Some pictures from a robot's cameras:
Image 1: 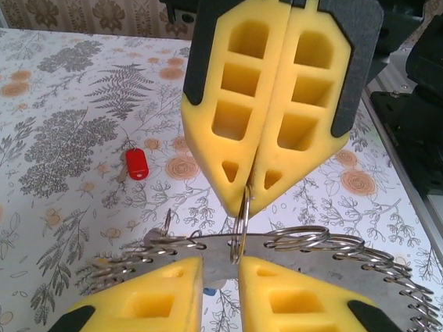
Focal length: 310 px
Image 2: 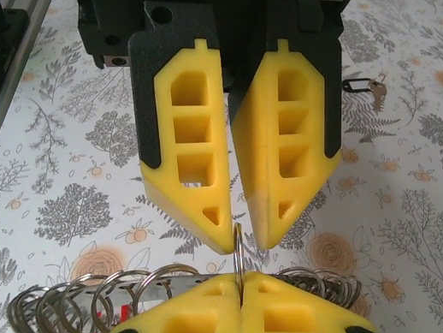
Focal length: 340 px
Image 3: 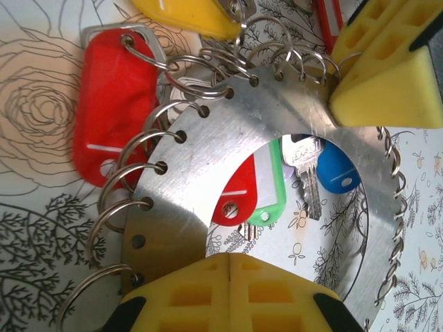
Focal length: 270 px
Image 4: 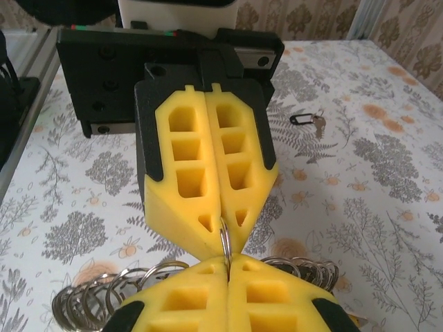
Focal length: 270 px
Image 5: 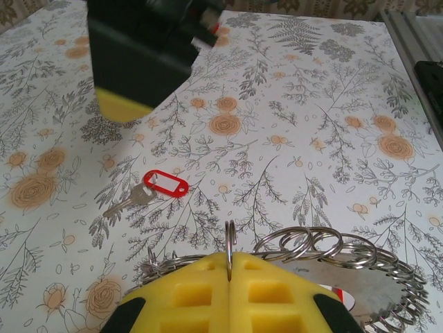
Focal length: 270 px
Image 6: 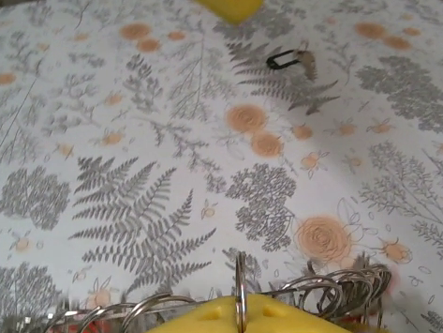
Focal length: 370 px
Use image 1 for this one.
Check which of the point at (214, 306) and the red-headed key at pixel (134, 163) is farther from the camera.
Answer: the red-headed key at pixel (134, 163)
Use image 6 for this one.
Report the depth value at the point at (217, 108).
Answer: 37.9 cm
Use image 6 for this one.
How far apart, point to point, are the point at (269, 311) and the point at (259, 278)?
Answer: 18.6 cm
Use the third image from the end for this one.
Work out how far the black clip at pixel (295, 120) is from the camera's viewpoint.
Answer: 43.6 cm
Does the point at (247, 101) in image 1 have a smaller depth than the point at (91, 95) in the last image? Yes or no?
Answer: yes
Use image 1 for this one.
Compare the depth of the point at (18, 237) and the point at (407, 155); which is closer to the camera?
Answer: the point at (18, 237)
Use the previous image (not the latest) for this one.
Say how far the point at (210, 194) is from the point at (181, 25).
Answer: 16.6 cm
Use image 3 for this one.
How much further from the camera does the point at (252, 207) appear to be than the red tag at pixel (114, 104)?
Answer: 2.3 cm
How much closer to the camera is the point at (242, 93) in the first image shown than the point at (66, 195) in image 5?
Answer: 17.7 cm
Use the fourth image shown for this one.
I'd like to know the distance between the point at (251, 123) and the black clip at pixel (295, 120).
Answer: 34.6 cm
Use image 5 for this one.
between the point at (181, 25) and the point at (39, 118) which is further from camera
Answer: the point at (39, 118)
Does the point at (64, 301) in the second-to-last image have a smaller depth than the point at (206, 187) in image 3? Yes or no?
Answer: no
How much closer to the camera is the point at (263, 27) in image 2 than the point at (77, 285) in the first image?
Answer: 14.8 cm
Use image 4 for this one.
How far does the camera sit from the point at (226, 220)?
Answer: 9.4 cm
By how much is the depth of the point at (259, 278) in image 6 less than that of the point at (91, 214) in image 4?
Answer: 4.3 cm
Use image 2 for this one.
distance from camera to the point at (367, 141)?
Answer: 36.5 cm
